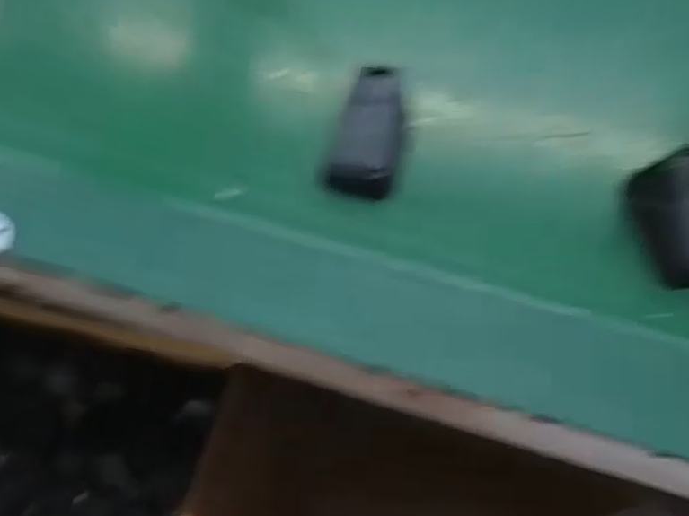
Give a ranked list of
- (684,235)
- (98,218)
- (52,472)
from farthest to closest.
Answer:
(98,218) > (52,472) > (684,235)

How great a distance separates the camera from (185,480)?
59.1 centimetres

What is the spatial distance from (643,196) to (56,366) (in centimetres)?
52.8

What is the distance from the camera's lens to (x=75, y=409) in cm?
60.5

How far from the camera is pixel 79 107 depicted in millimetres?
1351

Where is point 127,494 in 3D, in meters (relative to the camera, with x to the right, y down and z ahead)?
(-0.199, 0.216, 0.577)

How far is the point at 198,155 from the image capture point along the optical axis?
146.6cm

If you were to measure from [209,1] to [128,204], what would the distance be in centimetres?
46.7

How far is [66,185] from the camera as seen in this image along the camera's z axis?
1299 millimetres

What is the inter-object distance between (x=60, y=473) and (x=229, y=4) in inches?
41.66

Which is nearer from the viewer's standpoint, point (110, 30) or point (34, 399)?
point (34, 399)

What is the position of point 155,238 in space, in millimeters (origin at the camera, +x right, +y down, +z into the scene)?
(-417, -44, 1405)

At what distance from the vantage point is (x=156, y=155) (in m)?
1.49

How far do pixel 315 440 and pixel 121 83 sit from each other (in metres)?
0.96

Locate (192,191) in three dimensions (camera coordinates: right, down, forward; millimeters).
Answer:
(-347, -152, 1457)

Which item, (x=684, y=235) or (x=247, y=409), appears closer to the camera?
(x=684, y=235)

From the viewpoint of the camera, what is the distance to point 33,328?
2.002 ft

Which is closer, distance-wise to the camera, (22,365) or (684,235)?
(684,235)

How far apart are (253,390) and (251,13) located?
0.96 m

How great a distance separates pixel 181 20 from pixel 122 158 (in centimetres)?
32.9

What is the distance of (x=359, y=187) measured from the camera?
359 mm

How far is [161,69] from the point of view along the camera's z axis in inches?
55.12

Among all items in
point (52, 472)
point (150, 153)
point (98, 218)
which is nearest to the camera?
point (52, 472)
